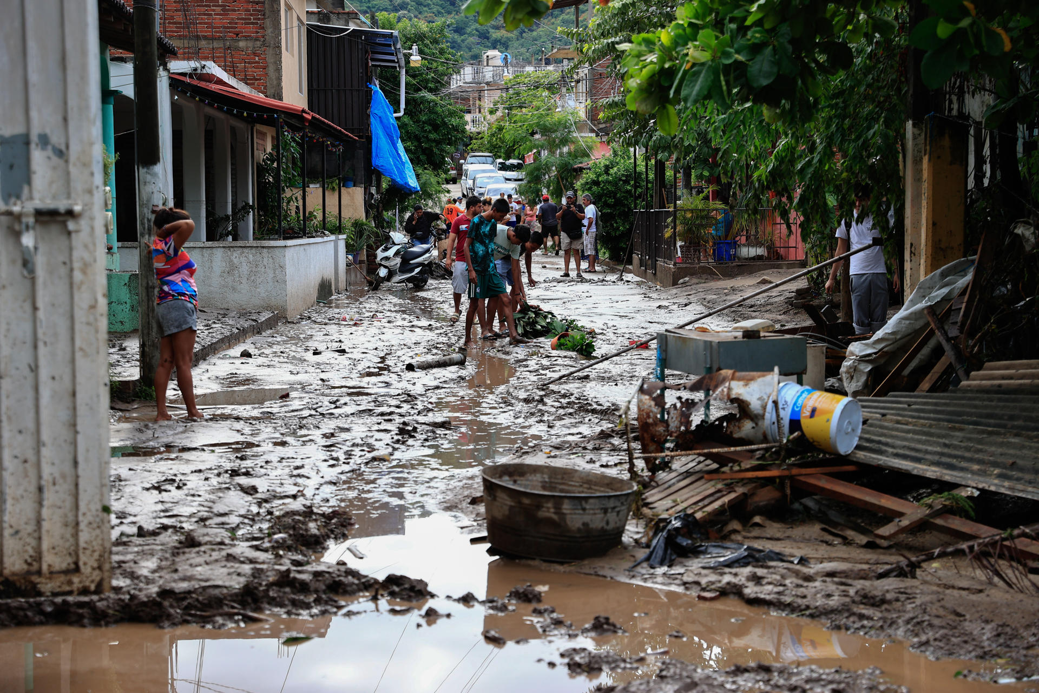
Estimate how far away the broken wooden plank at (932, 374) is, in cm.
647.7
